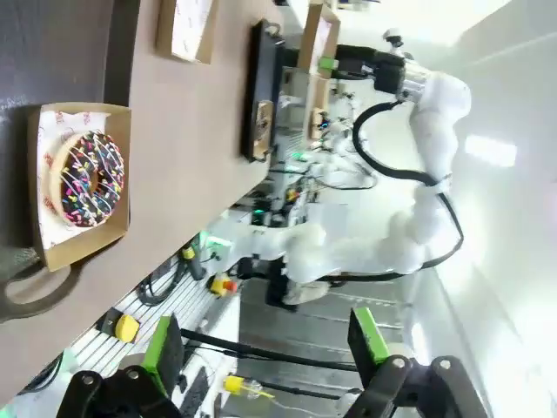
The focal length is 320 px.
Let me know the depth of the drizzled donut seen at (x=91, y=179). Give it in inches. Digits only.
10.2

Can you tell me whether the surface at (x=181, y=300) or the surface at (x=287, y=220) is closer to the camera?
surface at (x=181, y=300)

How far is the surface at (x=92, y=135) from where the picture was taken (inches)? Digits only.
9.9

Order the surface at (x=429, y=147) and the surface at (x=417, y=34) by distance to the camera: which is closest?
surface at (x=429, y=147)

